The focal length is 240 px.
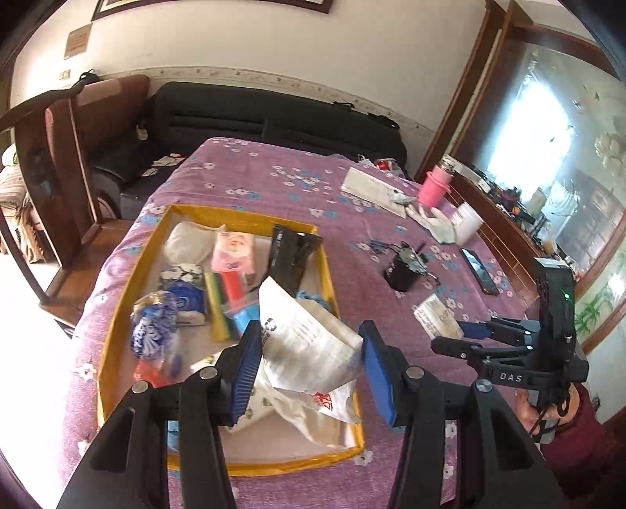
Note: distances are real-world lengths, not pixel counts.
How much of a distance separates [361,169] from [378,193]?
142 mm

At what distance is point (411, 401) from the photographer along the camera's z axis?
6.6 centimetres

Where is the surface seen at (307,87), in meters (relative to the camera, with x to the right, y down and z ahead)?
(-0.031, -1.254, 1.387)

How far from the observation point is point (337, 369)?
0.11 m

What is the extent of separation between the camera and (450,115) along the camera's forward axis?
135.3 cm

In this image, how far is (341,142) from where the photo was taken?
58.89 inches

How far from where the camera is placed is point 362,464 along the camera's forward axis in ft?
0.58

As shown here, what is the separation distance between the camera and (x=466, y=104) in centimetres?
124.0

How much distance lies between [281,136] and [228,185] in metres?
1.09

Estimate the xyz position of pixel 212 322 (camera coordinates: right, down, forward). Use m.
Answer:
(-0.108, 0.064, 0.240)

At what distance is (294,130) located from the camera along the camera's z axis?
4.548ft

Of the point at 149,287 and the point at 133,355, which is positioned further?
the point at 149,287

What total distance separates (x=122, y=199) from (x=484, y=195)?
1937mm

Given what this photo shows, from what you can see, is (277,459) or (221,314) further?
(221,314)

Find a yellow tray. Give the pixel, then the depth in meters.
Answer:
(117, 313), 0.171 meters

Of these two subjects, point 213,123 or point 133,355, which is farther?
point 213,123

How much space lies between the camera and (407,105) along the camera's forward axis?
1531mm

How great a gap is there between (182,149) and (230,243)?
1.35 metres
